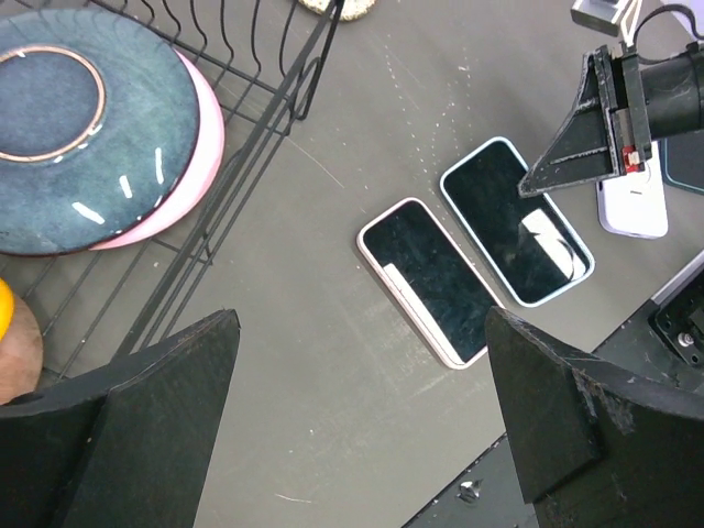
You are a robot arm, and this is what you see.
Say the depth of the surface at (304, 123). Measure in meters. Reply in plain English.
The z-distance from the camera to the surface at (304, 123) is 0.412 meters.

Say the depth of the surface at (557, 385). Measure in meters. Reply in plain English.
The z-distance from the camera to the surface at (557, 385) is 0.094 meters.

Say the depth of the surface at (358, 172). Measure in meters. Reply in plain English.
The z-distance from the camera to the surface at (358, 172) is 0.409 meters.

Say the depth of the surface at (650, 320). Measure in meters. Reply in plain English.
The z-distance from the camera to the surface at (650, 320) is 0.425 meters.

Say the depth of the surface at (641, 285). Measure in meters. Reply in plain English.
The z-distance from the camera to the surface at (641, 285) is 0.439 meters.

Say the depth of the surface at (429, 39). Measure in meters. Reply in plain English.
The z-distance from the camera to the surface at (429, 39) is 0.468 meters.

